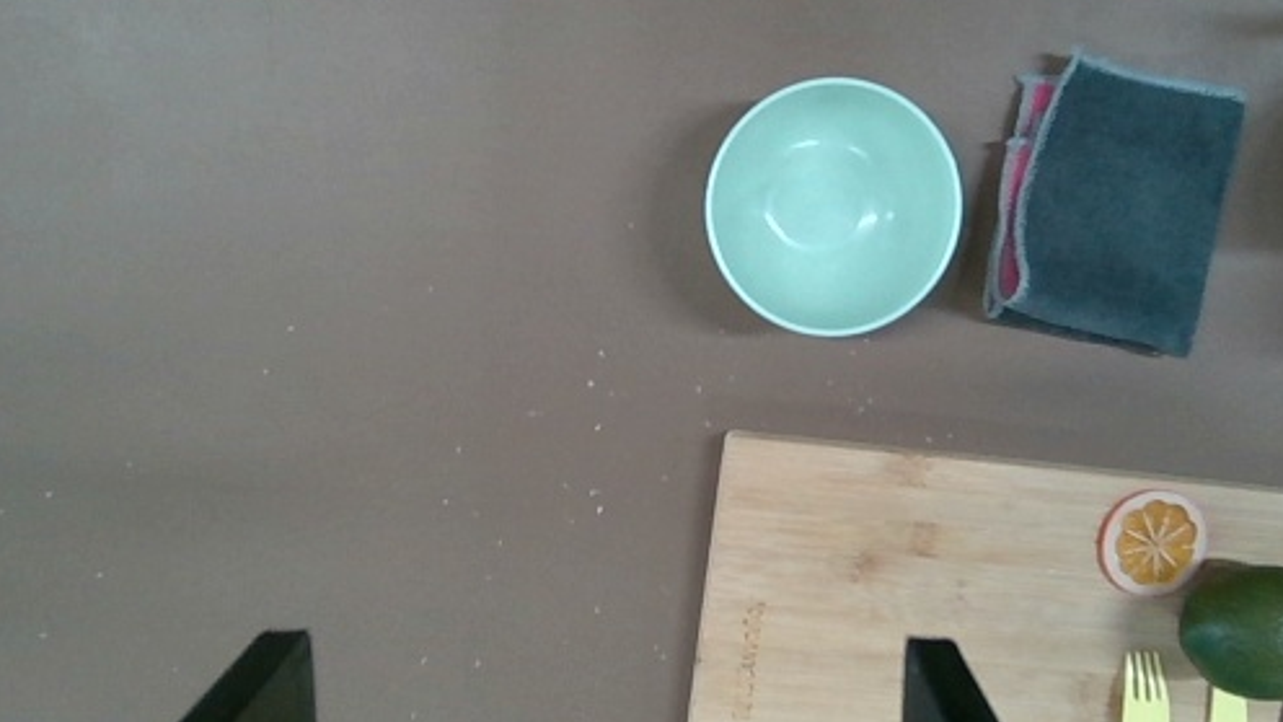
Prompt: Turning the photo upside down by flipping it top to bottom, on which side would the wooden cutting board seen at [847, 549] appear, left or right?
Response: right

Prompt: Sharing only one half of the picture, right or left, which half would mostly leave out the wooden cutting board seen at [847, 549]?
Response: left

